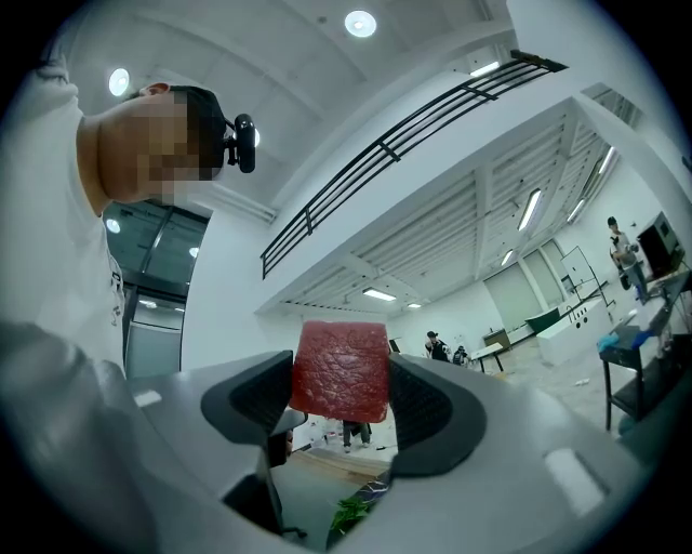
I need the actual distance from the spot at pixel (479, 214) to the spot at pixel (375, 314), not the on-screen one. 499.3 centimeters
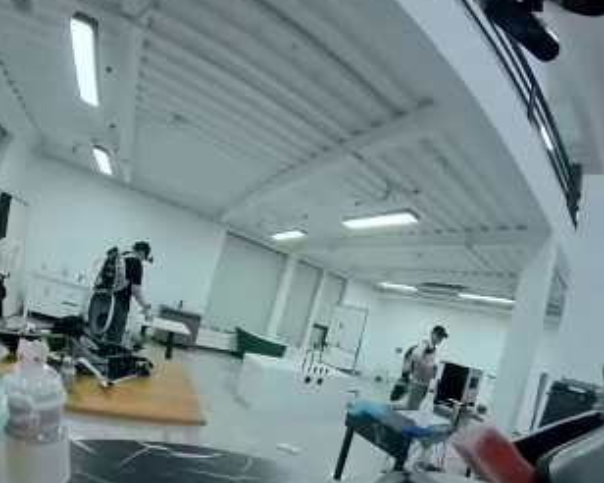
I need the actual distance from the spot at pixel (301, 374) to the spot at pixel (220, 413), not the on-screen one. 119.0 centimeters
